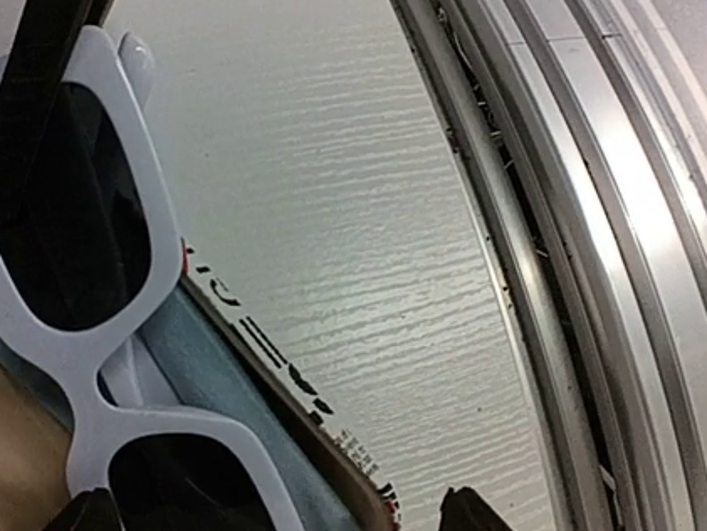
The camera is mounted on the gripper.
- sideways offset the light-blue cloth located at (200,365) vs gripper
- 1.5 cm left
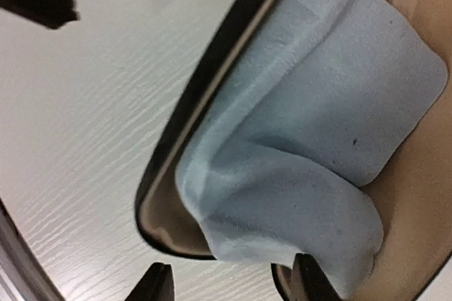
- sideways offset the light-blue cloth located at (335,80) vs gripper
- 3.9 cm right
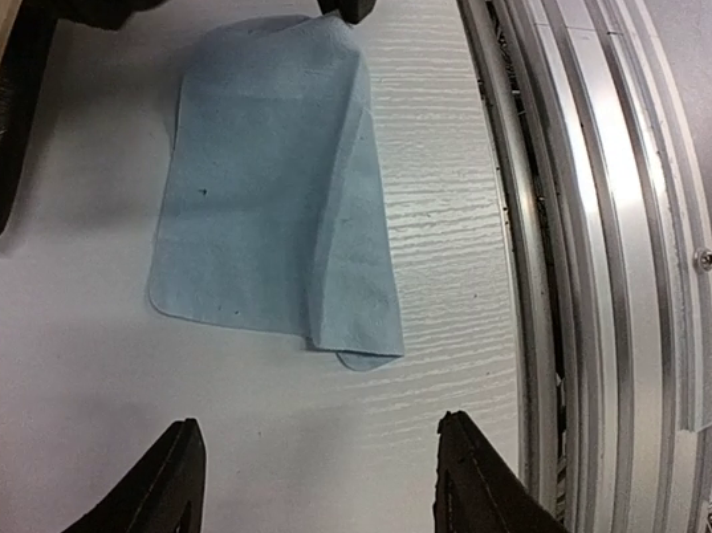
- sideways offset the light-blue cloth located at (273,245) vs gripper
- 1.2 cm left
